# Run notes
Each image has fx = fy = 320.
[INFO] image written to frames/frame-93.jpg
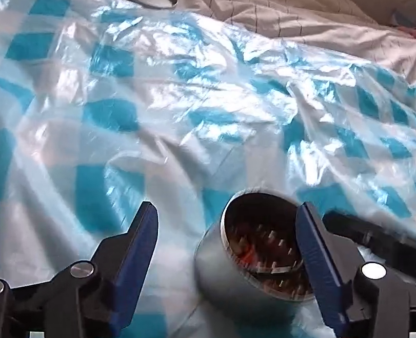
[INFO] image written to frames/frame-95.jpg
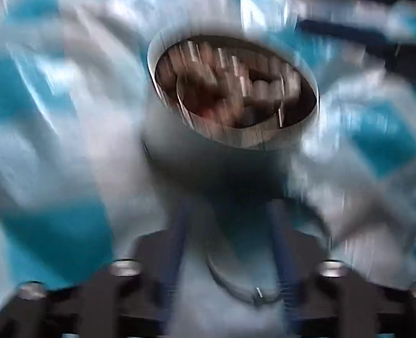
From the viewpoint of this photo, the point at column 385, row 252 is 16 cm away.
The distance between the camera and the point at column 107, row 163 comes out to 16 cm.
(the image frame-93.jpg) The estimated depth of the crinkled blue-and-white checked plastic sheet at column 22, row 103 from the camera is 25 cm.
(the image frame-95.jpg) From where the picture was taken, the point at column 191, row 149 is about 15 cm away.
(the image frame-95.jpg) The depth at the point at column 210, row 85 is 17 cm.
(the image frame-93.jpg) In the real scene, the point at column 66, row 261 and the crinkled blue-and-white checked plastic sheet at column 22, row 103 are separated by 16 cm, point to point.
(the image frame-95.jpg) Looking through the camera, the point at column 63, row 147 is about 15 cm away.
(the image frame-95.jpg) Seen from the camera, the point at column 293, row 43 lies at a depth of 25 cm.
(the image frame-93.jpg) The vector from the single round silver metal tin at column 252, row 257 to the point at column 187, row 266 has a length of 5 cm.
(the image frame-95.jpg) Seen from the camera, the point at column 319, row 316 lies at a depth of 7 cm.
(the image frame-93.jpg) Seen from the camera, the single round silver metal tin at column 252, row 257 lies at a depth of 22 cm.
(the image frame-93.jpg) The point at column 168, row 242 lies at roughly 23 cm from the camera.
